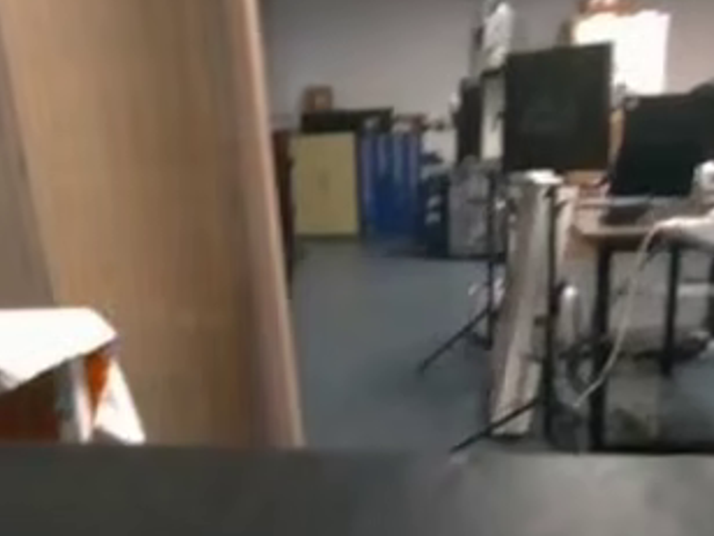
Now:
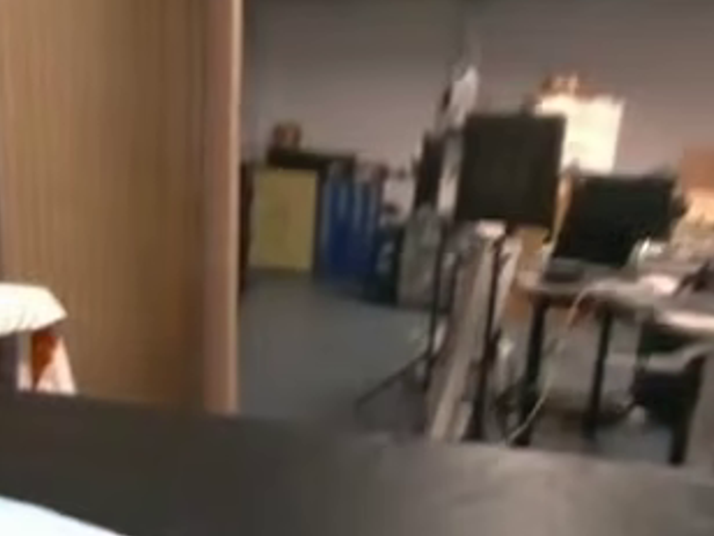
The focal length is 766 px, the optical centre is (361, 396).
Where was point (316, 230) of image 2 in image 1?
[359, 191]
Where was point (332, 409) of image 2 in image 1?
[397, 377]
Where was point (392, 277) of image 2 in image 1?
[443, 230]
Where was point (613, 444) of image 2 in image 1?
[692, 379]
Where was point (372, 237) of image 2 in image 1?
[416, 190]
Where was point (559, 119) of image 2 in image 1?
[605, 47]
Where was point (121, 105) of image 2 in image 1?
[145, 102]
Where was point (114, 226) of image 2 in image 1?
[154, 227]
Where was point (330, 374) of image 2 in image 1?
[390, 341]
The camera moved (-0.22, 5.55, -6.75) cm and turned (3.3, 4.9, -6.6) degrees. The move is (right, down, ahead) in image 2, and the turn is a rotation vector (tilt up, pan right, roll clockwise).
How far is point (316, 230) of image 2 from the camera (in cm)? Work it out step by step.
In image 1: (359, 191)
Lens distortion: small
With the camera's turn undone = (359, 191) rotated by (-3.3, -4.9, 6.6) degrees = (315, 234)
Shift in y = 234 - 230 = 4 px, too small to triangulate
Depth ≈ 670.5 cm
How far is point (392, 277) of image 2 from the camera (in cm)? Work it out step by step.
In image 1: (443, 230)
Lens distortion: small
With the camera's turn undone = (443, 230) rotated by (-3.3, -4.9, 6.6) degrees = (392, 283)
Shift in y = 283 - 277 = 6 px, too small to triangulate
Depth ≈ 643.4 cm
